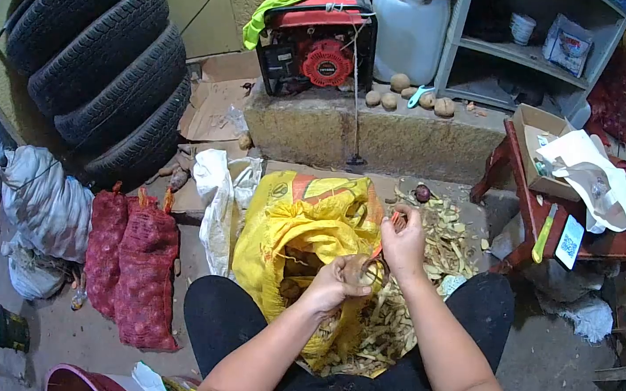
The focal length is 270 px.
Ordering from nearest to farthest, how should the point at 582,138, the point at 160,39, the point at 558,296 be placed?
the point at 582,138
the point at 558,296
the point at 160,39

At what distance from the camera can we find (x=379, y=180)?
1070 mm

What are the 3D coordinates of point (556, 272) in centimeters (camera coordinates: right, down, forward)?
(82.2, 25.8, 61.4)

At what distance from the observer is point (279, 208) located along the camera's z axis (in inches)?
21.12

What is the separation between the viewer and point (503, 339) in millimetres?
325

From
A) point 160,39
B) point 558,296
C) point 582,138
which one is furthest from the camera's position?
point 160,39

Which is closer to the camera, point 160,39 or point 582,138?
point 582,138

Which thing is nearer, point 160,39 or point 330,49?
point 330,49

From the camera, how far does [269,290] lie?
52.9 cm

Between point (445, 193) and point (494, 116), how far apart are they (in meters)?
0.38

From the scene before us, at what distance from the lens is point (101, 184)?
934 mm

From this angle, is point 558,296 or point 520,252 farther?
point 558,296

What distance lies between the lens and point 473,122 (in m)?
0.77

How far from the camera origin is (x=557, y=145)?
1.654ft

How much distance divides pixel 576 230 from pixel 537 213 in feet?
0.44

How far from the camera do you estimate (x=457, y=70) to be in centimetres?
78.7

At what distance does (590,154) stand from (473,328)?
2.003 feet

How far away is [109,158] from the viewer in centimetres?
89.0

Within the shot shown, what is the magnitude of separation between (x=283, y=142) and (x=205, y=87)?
2.162ft

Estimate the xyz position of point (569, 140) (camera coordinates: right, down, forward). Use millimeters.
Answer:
(721, -178, 502)

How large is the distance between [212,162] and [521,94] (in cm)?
111.1

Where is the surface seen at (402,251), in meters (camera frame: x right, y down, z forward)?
(0.126, 0.080, 0.366)

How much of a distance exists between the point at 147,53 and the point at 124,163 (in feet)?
1.50
